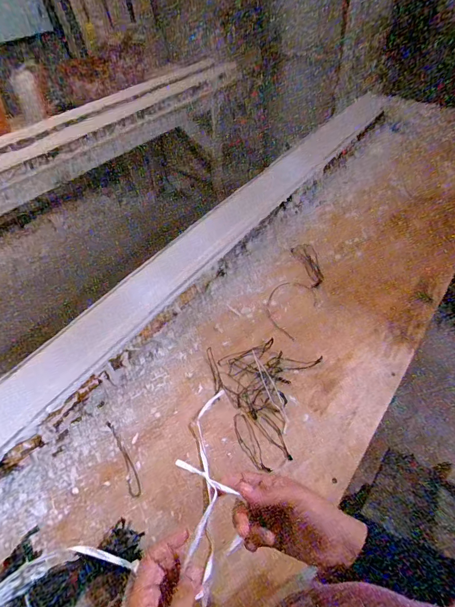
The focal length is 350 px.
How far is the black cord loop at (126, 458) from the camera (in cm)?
58.1
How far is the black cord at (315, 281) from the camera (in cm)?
82.3
